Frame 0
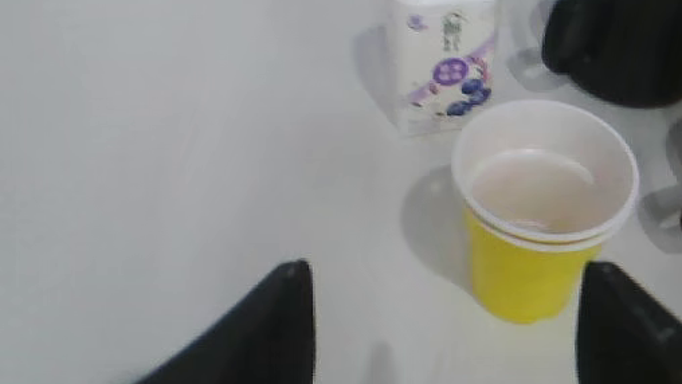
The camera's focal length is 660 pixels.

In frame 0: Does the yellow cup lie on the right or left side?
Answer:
right
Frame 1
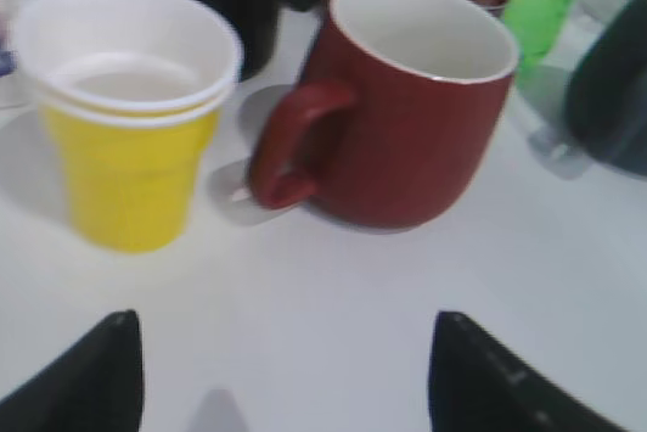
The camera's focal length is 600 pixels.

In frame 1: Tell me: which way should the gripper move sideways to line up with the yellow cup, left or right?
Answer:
left
